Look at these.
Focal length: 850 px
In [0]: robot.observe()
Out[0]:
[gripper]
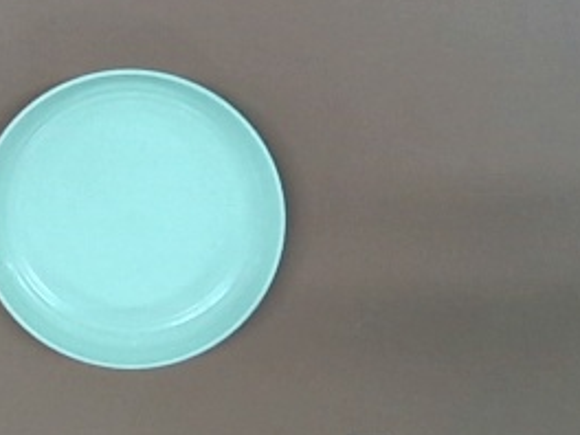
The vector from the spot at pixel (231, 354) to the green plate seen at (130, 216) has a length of 4.8 in.
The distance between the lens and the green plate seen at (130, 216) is 22.0 in.
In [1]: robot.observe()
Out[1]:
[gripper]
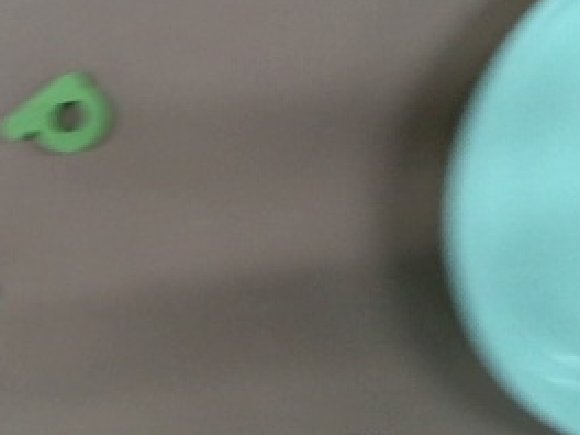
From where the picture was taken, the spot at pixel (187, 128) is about 11.6 in away.
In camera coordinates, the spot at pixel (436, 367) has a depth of 13.4 in.
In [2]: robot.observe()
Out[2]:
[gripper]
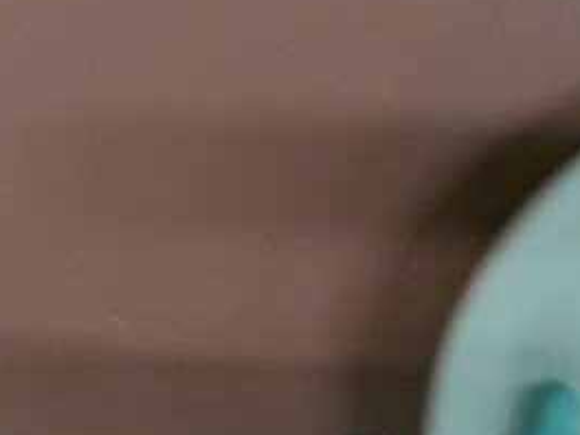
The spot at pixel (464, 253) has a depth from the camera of 9.7 in.
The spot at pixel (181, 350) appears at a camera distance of 9.5 in.
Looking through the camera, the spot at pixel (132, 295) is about 9.3 in away.
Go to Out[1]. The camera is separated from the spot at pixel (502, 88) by 11.7 in.
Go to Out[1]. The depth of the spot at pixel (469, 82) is 12.2 in.
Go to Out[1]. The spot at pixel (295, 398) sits 13.1 in from the camera.
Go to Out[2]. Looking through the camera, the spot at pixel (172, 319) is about 9.4 in away.
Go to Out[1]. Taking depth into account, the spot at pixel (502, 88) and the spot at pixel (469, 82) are 0.7 in apart.
